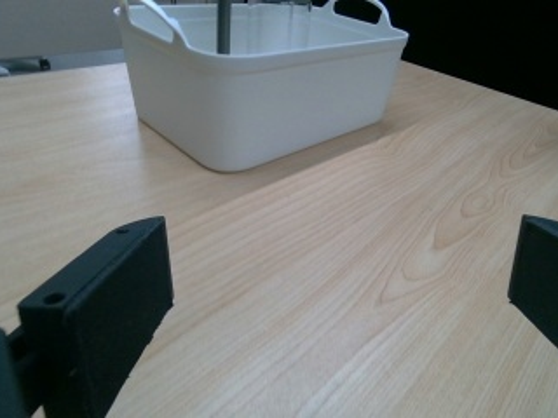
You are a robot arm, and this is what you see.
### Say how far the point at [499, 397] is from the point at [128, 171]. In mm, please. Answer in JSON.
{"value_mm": 285}

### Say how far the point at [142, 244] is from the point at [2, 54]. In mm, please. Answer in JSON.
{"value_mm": 1581}

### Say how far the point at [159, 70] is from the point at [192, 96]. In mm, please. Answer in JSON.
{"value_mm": 46}

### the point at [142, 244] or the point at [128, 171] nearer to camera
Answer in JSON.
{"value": "point at [142, 244]"}

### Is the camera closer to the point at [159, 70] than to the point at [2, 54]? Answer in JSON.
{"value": true}

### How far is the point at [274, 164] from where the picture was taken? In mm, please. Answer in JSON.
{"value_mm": 332}

